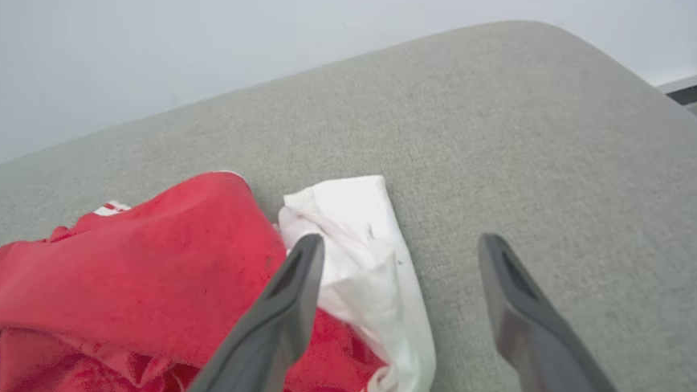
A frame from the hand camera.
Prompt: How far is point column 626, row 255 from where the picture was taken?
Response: roughly 165 millimetres

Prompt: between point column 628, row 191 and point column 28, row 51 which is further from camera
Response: point column 28, row 51

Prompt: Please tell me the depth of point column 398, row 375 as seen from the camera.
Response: roughly 119 millimetres

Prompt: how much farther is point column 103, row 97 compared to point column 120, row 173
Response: roughly 284 millimetres

